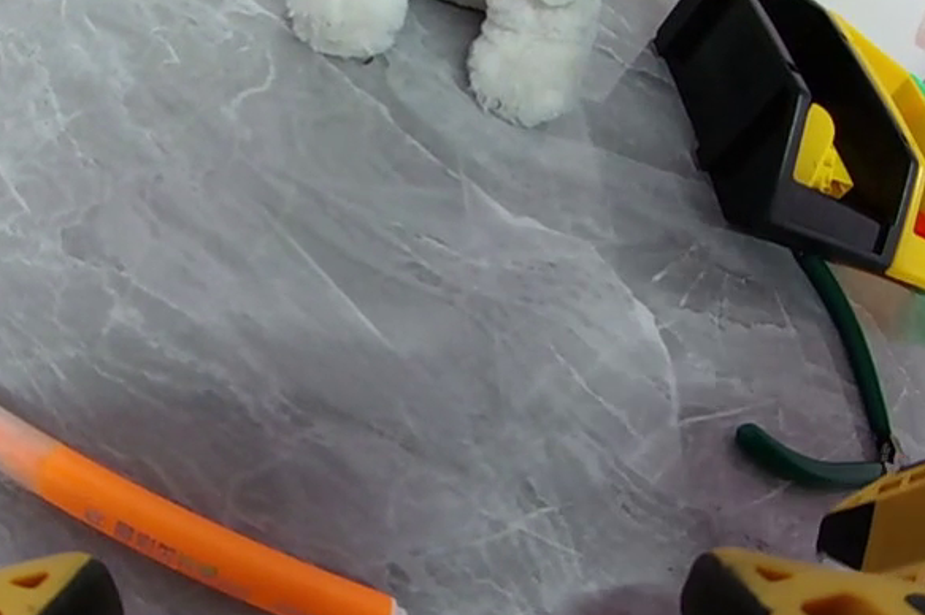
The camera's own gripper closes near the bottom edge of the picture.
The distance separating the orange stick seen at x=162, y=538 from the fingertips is 8.0 cm.
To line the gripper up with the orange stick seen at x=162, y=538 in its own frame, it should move 6.0 cm left and 3.7 cm down.
